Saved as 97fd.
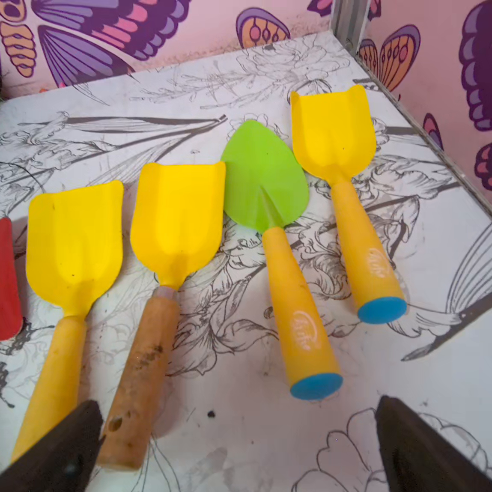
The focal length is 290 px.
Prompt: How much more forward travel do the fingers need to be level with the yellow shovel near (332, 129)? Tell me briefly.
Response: 209 millimetres more.

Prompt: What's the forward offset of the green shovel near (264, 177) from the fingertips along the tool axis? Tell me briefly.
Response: Still 176 millimetres.

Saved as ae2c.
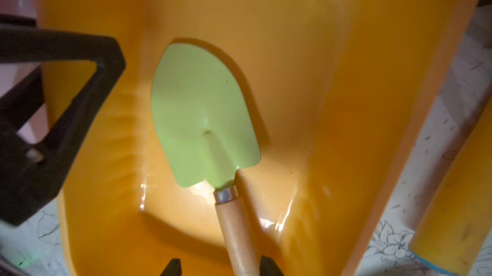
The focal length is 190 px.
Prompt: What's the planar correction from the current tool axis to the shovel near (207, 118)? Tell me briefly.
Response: Shift it 11 millimetres to the left and 53 millimetres up.

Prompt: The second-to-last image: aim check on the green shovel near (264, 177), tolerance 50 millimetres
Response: Yes

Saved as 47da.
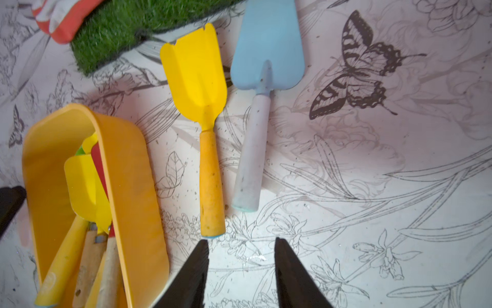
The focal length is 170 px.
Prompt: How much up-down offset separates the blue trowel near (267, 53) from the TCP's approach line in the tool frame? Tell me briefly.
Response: A correction of 92 millimetres up.

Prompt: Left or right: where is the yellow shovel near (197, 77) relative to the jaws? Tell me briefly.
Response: The yellow shovel near (197, 77)? left.

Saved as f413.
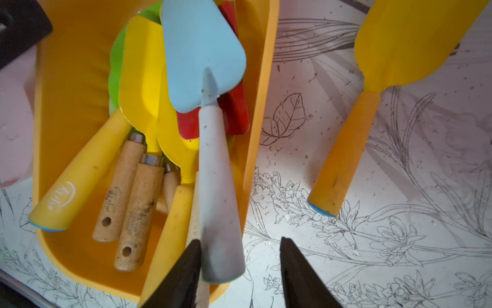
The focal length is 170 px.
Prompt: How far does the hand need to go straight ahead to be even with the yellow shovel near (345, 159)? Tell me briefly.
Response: The yellow shovel near (345, 159) is 62 millimetres ahead.

